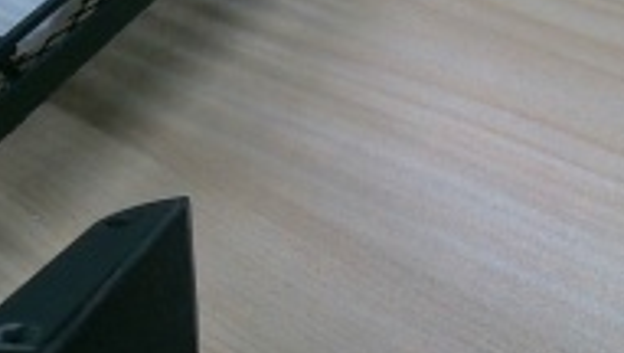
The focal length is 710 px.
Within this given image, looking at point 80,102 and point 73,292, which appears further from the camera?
point 80,102

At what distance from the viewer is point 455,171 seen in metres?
0.14

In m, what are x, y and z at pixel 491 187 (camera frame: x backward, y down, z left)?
(-0.138, 0.002, -0.036)

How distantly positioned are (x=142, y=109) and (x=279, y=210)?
0.05 meters

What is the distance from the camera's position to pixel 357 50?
0.17 meters

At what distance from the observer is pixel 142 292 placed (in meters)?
0.07

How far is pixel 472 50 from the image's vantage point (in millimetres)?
160

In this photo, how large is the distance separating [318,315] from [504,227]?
0.04 m

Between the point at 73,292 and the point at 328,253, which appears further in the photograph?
the point at 328,253

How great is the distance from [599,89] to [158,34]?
10.8cm

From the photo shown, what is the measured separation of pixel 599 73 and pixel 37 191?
0.12 metres

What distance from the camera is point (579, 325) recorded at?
0.386ft

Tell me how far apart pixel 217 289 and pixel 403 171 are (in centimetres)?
4.3

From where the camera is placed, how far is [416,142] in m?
0.15

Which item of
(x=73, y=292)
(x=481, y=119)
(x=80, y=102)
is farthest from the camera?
(x=80, y=102)

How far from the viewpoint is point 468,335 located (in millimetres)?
121

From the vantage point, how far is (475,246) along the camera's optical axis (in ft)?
0.43

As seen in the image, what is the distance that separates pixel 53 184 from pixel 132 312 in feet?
0.33

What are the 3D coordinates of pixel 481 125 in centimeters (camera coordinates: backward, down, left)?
(-14.7, -1.1, -3.6)

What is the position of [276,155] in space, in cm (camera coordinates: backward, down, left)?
(-15.4, -0.4, 0.7)

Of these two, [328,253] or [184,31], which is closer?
[328,253]

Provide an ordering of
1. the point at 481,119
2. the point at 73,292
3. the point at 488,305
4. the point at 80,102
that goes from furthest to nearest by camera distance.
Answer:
the point at 80,102
the point at 481,119
the point at 488,305
the point at 73,292

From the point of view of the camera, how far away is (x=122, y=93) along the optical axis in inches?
6.86
